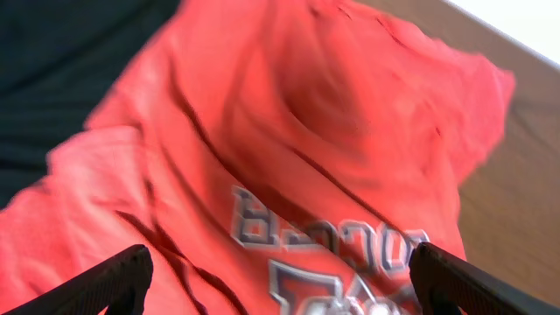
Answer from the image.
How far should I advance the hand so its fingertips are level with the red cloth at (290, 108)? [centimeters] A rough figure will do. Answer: roughly 20 cm
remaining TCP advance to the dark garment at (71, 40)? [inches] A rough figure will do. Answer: roughly 8 in
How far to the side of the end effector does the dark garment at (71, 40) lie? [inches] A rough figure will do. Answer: left 8 in
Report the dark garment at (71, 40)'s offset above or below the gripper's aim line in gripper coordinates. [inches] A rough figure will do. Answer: up 2 in
